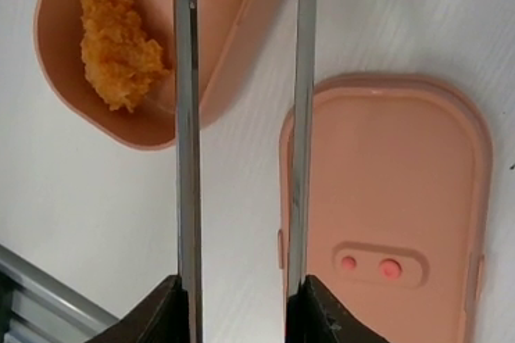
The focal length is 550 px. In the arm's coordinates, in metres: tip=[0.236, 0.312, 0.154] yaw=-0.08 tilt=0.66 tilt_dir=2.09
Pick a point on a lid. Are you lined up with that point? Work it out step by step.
Lid: at (400, 171)
Going straight down, the gripper lands at: (355, 165)
Gap right in the image ≈ 0.022 m
Gap up in the image ≈ 0.000 m
Image right, in the arm's axes = (cos(yaw), sin(yaw)) = (cos(-0.08), sin(-0.08)) = (0.997, -0.080)
Image up, in the arm's axes = (-sin(yaw), cos(yaw)) = (0.080, 0.997)
Move = gap right × image right + gap up × image up = 0.022 × (0.997, -0.080) + 0.000 × (0.080, 0.997) = (0.022, -0.002) m
New position = tip + move = (0.236, 0.312) + (0.022, -0.002) = (0.258, 0.310) m
Distance to move = √(0.022² + (-0.002)²) = 0.022 m
Lined up (within 0.02 m)? 0.022 ≥ 0.02, so no
